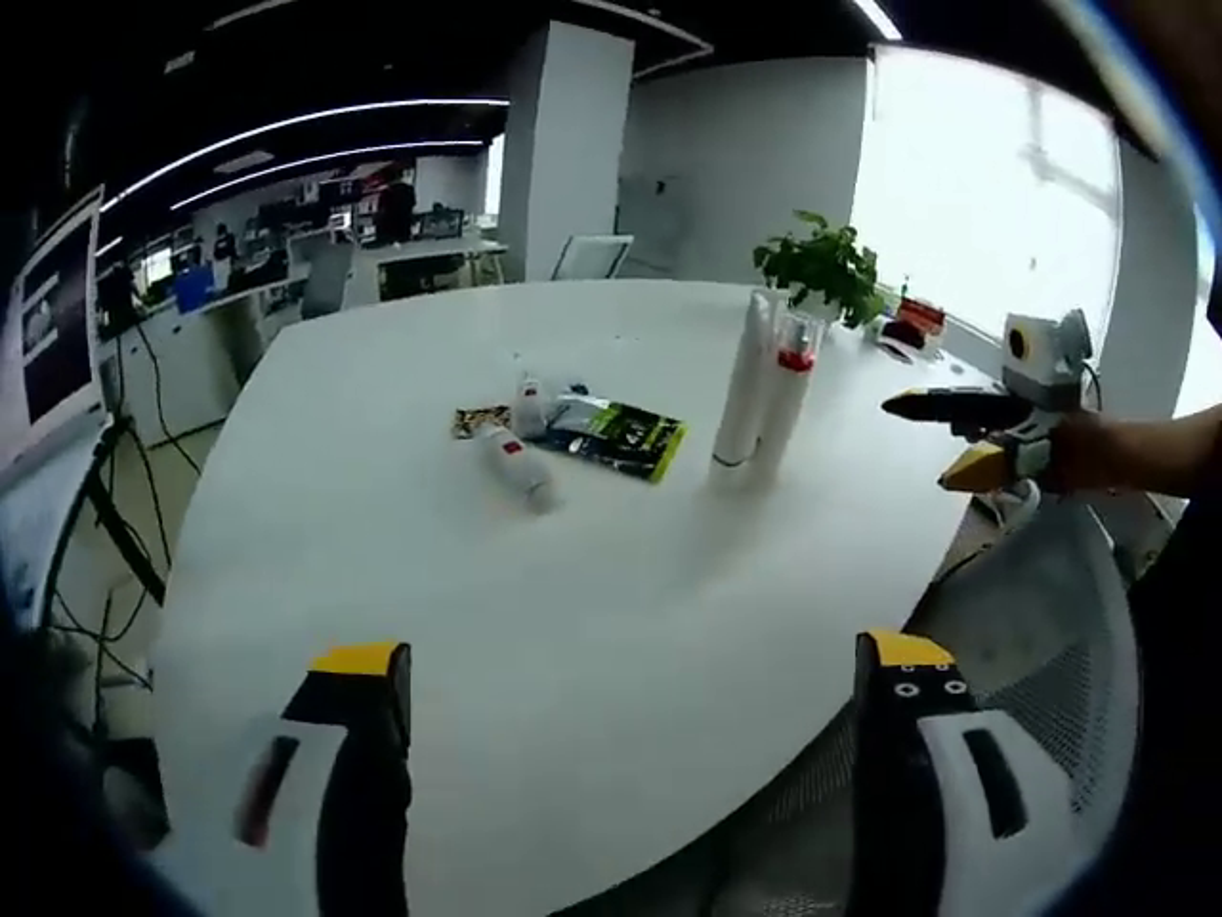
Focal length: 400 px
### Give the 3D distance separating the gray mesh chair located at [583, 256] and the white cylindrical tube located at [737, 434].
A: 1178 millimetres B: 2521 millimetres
A

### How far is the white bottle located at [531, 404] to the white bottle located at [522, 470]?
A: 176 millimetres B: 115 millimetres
B

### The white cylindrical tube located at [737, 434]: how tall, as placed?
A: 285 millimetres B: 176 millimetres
B

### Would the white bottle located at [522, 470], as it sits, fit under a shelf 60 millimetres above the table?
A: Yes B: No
A

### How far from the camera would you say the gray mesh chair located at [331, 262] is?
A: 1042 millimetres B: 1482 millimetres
B

